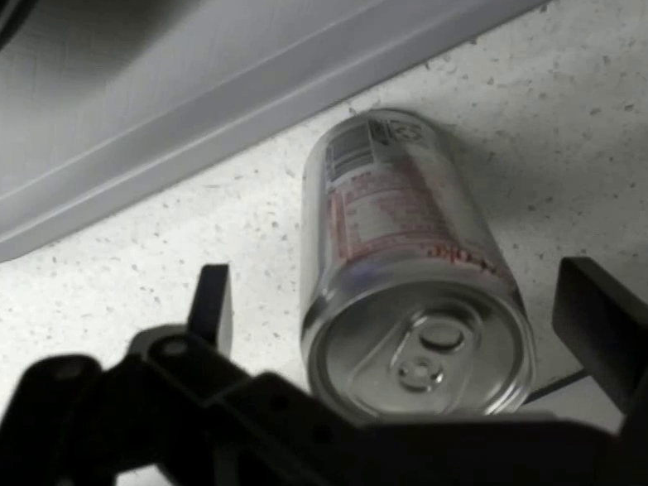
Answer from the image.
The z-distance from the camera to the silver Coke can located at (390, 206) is 6.3 inches.
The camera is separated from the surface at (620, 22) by 8.2 inches.
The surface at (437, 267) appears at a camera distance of 5.4 inches.
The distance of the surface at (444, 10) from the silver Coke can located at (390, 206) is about 2.9 inches.
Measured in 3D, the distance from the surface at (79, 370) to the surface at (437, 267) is 3.0 inches.
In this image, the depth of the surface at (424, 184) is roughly 6.7 inches.
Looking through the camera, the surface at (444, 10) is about 7.4 inches away.
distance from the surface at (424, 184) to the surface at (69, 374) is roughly 4.2 inches
